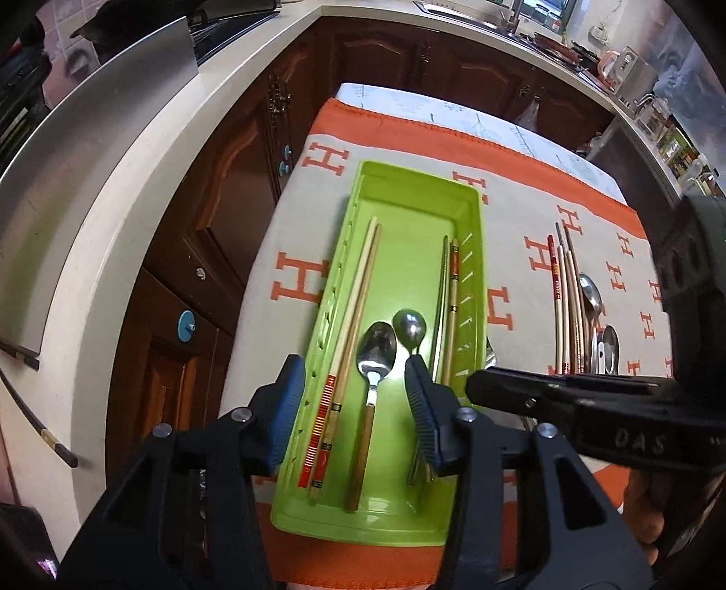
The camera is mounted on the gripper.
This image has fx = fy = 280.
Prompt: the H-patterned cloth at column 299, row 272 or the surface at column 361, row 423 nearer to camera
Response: The nearer to the camera, of the H-patterned cloth at column 299, row 272 and the surface at column 361, row 423, is the surface at column 361, row 423.

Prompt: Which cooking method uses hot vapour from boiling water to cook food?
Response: Steaming

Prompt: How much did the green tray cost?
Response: The photo can't tell me what the tray cost.

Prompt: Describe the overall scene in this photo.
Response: A gripper with black fingers is held over a green tray containing chopsticks and spoons, in a kitchen with dark wooden cabinets and a pale curved counter. The tray sits on a cloth with orange borders and an orange H pattern, and more utensils lie on the cloth to the right.

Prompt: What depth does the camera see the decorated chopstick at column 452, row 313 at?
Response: The decorated chopstick at column 452, row 313 has a depth from the camera of 22.7 cm.

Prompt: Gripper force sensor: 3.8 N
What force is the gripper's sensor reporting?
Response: 3.8 N

